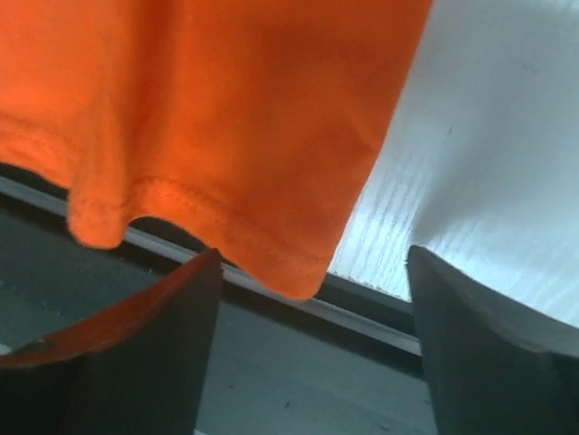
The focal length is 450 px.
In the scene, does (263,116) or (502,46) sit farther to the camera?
(263,116)

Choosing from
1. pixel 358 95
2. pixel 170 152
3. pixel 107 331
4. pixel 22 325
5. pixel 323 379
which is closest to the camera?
pixel 107 331

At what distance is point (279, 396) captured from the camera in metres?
0.230

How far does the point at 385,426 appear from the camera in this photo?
0.219 metres

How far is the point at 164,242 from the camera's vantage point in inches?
8.03

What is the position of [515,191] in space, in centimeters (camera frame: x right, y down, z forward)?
(7.1, -0.8, 13.5)

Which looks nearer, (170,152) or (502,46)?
(502,46)

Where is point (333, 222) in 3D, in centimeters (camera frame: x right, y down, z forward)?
(1.5, 0.2, 15.1)

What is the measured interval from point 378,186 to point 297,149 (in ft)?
0.099

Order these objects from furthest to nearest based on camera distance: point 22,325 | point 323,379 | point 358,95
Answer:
point 22,325 → point 323,379 → point 358,95

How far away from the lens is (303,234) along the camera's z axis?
0.156m

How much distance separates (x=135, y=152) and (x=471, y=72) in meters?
0.111

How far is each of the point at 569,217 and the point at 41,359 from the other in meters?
0.141

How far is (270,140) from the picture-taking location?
143 mm

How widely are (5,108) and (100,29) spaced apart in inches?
2.59

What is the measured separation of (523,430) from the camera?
0.066 m

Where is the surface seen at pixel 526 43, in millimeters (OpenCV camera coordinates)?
(62, -46, 111)

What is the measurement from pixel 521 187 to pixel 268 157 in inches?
3.15

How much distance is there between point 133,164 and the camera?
0.159 metres

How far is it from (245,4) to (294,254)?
82 millimetres

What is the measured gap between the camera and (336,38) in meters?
0.122

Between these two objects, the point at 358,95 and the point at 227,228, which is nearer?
the point at 358,95

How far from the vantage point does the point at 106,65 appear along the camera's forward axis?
5.61 inches
